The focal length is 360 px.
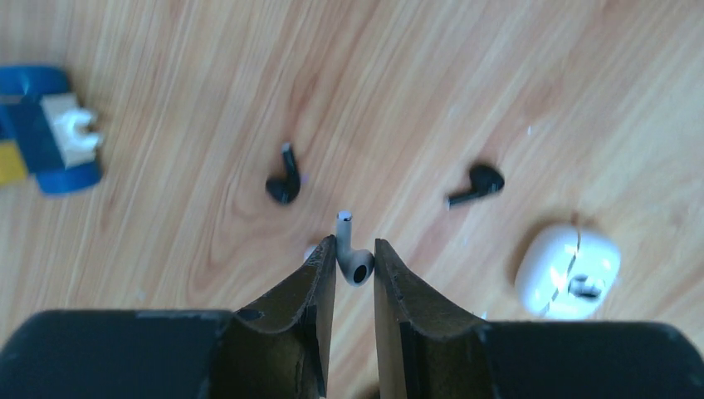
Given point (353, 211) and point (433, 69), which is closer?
point (433, 69)

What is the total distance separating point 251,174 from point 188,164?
0.036 meters

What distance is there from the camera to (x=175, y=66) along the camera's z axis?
0.591 feet

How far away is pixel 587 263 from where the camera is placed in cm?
17.8

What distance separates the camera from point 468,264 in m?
0.209

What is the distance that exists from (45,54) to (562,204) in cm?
28.1

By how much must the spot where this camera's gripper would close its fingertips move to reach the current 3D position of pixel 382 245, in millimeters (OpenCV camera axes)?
(10, -1, -13)

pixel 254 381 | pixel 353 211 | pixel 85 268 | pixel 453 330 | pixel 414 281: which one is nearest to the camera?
pixel 254 381

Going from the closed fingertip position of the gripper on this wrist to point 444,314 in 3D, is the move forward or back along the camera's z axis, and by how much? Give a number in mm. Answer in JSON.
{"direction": "back", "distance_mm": 73}

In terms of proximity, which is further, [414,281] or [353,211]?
[353,211]

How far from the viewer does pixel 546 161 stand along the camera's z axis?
185mm

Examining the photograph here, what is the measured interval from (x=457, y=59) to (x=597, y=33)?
0.064 m

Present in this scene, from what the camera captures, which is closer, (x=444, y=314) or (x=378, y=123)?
(x=444, y=314)

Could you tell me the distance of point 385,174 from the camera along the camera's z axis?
0.634 ft

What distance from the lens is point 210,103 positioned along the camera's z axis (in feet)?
0.608

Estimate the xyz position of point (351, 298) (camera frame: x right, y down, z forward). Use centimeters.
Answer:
(-0.4, 5.9, 22.2)

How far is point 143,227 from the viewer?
21.4cm

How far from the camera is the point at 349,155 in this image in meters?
0.191

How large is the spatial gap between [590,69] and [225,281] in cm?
23.0

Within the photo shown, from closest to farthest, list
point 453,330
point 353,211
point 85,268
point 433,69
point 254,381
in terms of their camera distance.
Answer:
point 254,381 → point 453,330 → point 433,69 → point 353,211 → point 85,268

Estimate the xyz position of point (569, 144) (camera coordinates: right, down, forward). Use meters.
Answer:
(0.107, -0.030, 0.182)

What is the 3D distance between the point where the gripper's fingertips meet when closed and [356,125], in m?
0.068

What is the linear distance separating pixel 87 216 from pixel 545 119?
26.3cm

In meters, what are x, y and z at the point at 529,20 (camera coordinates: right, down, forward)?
(0.078, -0.084, 0.163)

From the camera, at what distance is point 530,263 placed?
0.190m

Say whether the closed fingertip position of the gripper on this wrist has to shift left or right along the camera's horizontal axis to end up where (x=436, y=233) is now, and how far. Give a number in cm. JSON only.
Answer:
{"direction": "right", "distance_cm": 4.5}

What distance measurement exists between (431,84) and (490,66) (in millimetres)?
29
